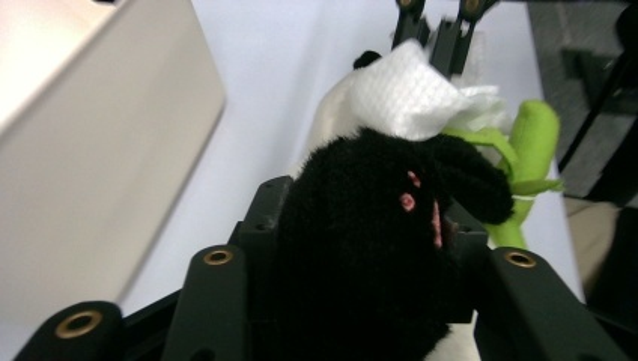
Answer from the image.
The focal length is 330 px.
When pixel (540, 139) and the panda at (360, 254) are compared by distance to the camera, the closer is the panda at (360, 254).
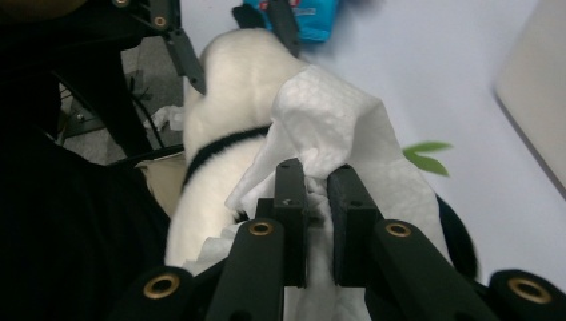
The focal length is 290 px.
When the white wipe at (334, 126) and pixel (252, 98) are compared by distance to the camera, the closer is the white wipe at (334, 126).
